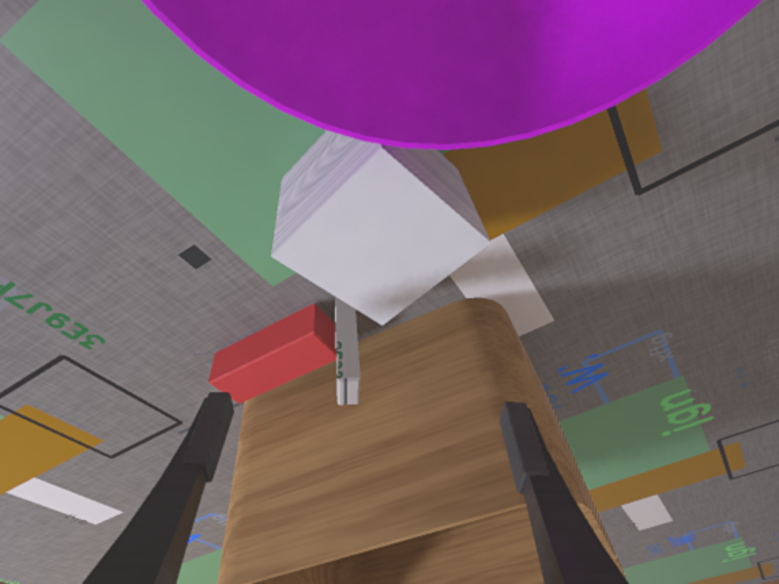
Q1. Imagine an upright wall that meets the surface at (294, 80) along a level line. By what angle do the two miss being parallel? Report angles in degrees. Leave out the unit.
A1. 13

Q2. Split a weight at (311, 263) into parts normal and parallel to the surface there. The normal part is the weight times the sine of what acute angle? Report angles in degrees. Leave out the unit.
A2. 90

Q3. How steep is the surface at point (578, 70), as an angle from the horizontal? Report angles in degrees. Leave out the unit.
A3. 72

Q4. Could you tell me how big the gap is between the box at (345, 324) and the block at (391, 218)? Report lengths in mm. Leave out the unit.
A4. 17

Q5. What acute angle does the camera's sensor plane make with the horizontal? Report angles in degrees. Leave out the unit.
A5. 44

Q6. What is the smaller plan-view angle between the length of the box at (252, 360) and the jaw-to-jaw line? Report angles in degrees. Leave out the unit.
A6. 32

